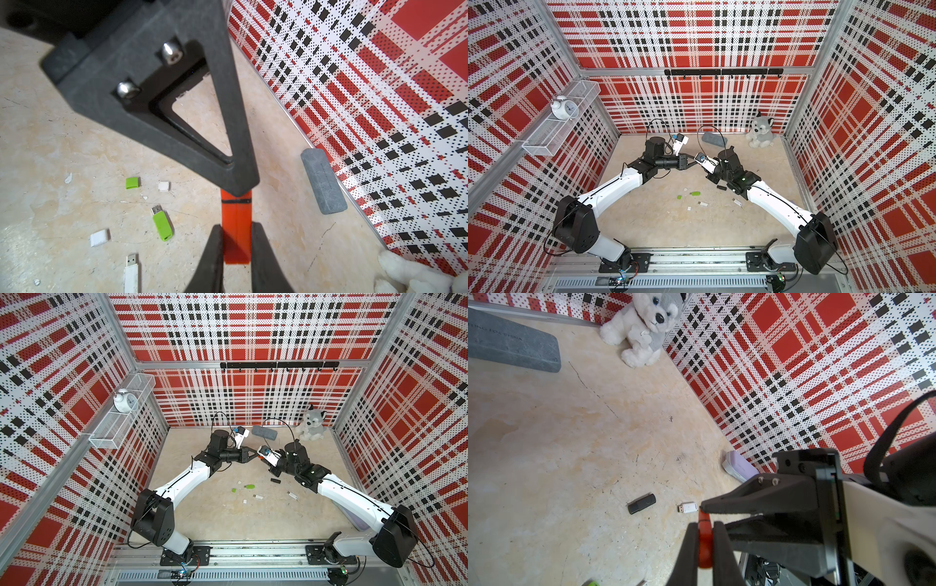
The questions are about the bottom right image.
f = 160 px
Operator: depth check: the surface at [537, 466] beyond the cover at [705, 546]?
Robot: yes
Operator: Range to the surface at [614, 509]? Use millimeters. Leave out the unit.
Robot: 292
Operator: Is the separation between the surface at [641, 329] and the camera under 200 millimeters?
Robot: no
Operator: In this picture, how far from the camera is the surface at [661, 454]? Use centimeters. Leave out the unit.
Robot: 41.4
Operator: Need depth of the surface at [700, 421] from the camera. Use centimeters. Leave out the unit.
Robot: 60.0
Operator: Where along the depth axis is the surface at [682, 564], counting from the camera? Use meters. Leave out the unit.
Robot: 0.064
